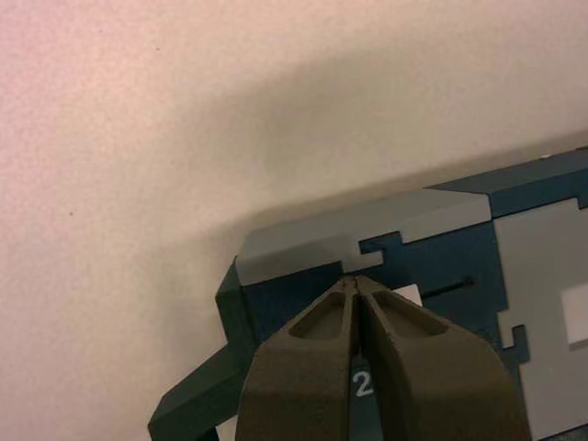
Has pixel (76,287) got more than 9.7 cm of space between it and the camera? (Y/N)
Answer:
Y.
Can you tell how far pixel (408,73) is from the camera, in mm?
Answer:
226
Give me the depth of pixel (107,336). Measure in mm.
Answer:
236
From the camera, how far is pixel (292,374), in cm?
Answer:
7.5
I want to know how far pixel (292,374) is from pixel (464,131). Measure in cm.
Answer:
20.4
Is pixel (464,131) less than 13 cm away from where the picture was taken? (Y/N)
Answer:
N.
